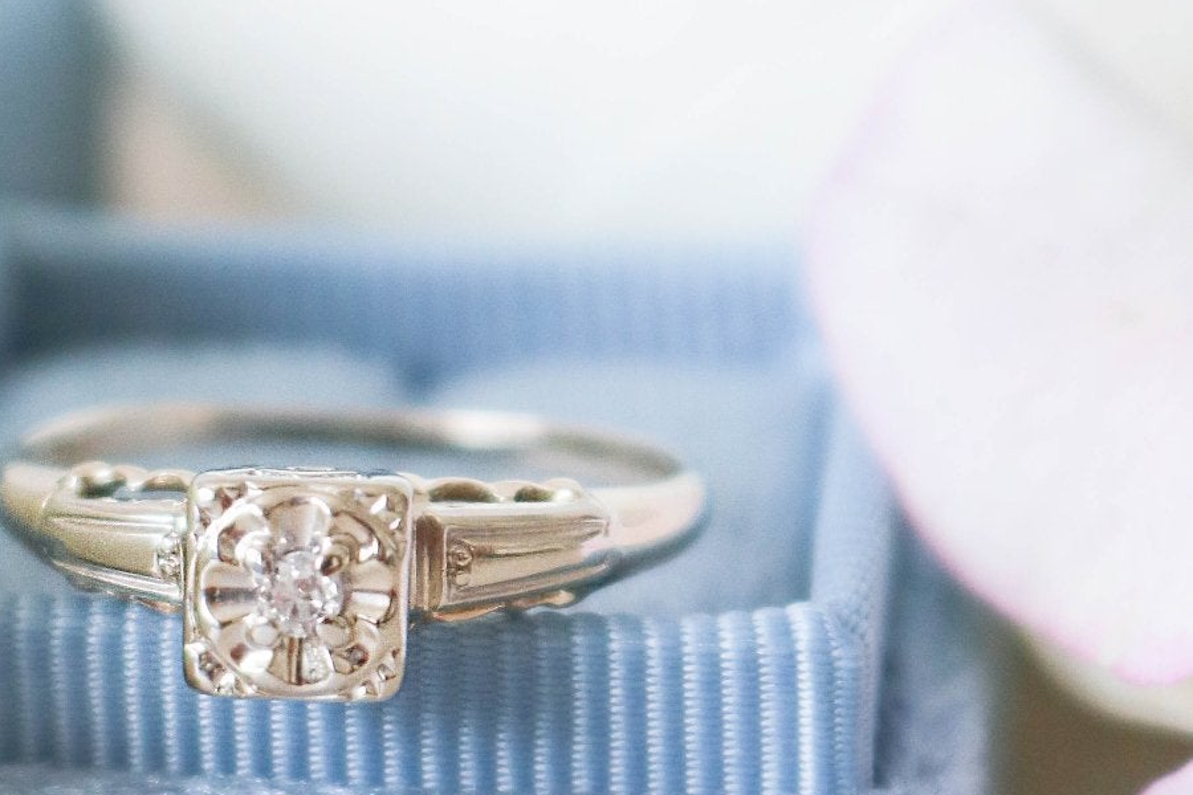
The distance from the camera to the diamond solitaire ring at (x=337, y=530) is 4.7 inches.
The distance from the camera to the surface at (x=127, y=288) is 6.4 inches.
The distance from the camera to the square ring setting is 4.7 inches.
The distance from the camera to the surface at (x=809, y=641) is 4.8 inches.
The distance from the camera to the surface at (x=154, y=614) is 4.9 inches.
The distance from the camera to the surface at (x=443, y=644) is 4.9 inches.
